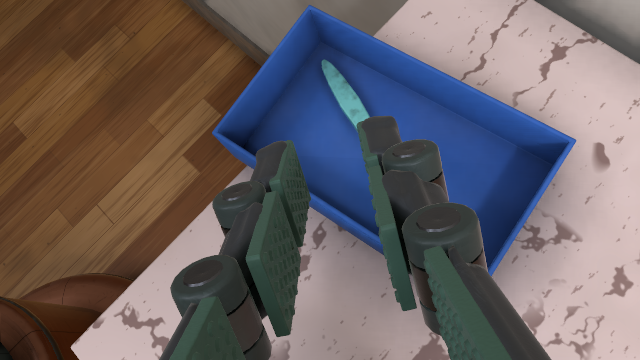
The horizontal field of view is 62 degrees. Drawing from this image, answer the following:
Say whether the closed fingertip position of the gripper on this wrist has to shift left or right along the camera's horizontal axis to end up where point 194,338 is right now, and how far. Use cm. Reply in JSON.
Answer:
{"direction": "left", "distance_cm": 2.8}

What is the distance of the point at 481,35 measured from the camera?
37.7 centimetres

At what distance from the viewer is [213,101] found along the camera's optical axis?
4.382 ft

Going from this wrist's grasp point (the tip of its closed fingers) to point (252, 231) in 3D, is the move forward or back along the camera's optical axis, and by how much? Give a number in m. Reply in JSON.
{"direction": "back", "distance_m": 0.037}

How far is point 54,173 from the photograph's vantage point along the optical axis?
53.46 inches

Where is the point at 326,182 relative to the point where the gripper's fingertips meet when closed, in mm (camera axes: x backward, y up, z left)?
(-191, 0, 0)

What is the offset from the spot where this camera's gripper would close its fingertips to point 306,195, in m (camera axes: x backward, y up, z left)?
(-0.017, -0.003, 0.009)

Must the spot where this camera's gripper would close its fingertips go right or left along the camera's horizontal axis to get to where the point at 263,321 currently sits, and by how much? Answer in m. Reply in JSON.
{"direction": "left", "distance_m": 0.041}

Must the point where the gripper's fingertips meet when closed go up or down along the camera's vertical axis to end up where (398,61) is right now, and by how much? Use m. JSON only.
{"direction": "up", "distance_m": 0.079}

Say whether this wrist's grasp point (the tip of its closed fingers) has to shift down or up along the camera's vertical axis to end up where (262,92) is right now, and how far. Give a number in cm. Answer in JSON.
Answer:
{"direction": "up", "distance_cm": 6.2}

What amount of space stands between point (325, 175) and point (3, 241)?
1.26m

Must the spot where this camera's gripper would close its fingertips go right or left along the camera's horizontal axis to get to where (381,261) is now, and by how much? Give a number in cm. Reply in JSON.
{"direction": "right", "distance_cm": 3.5}

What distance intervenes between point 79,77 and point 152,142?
1.026ft

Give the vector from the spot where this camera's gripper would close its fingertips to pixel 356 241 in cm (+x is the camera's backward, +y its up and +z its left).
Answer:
(-17.8, -3.8, -2.0)

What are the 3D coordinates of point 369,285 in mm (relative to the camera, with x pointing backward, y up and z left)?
(-339, -67, -32)

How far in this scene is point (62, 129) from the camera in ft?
4.58

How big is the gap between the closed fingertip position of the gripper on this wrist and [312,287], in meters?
0.19

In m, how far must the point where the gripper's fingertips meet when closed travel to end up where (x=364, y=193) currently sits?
0.18

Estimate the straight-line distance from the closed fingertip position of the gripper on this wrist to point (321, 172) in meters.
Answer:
0.19

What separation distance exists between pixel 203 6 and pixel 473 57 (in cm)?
105.8
